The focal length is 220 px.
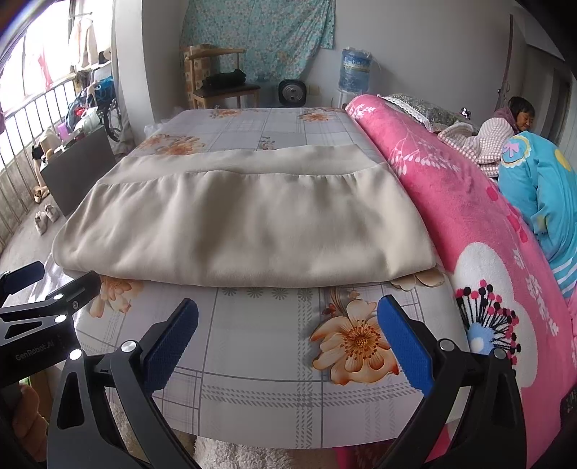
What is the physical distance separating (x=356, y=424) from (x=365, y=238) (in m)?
0.179

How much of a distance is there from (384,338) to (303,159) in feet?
0.825

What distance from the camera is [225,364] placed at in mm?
160

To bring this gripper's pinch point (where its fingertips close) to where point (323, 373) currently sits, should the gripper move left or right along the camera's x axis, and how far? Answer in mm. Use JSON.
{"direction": "right", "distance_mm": 30}

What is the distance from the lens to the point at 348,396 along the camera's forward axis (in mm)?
142

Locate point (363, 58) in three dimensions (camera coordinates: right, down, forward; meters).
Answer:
(0.605, -1.409, 1.233)

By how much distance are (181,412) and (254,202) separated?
0.742ft

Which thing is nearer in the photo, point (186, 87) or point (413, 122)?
point (413, 122)

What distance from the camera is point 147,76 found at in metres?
1.072

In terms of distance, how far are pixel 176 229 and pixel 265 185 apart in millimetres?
115

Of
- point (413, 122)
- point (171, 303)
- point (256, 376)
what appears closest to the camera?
point (256, 376)

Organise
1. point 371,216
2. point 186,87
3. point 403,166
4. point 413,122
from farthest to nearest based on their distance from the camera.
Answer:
point 186,87 → point 413,122 → point 403,166 → point 371,216

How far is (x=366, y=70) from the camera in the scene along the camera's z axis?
1331 mm

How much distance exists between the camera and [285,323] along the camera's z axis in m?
0.190

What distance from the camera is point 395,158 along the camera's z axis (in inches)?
15.91

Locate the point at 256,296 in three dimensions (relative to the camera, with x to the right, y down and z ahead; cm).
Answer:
(-2.8, 5.5, 20.7)

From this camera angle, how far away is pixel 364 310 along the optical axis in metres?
0.196

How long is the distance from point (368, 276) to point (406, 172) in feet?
0.891

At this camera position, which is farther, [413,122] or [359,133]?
[413,122]

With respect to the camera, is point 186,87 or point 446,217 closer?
point 446,217

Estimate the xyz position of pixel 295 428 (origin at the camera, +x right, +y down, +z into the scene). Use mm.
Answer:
(8, 147, 125)

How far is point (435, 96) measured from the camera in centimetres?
146.5

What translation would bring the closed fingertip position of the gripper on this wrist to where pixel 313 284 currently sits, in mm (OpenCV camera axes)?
(24, 6, 75)

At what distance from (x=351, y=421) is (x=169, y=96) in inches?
83.97

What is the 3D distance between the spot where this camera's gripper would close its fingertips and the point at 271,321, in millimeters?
73

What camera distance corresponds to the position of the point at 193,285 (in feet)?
0.687

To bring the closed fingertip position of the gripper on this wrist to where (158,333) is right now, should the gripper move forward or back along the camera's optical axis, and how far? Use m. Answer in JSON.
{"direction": "back", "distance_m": 0.055}
